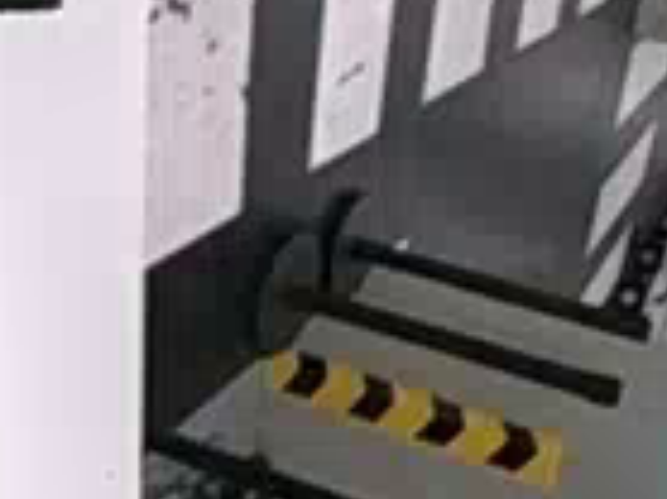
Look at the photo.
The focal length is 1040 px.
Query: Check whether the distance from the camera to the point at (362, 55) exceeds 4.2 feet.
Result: yes
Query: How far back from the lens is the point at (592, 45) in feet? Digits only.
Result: 17.3
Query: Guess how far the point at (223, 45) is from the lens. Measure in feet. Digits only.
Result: 7.0
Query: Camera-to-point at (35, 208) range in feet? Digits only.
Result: 1.8
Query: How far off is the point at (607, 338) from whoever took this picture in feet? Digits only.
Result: 9.9
